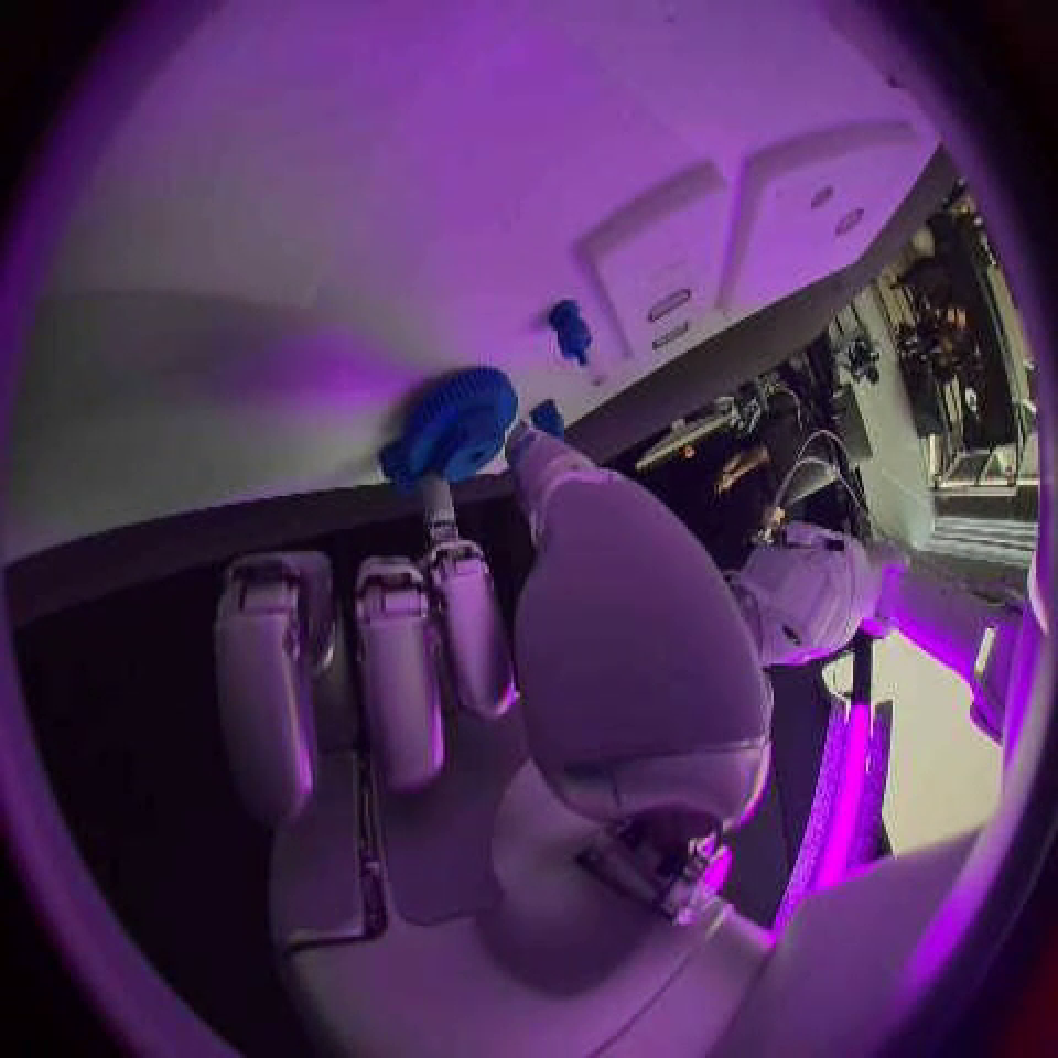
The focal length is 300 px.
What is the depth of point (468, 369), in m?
0.12
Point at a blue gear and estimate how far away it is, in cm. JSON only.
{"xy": [461, 424], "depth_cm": 12.5}
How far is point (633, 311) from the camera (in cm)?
11.5
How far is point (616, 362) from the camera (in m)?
0.18
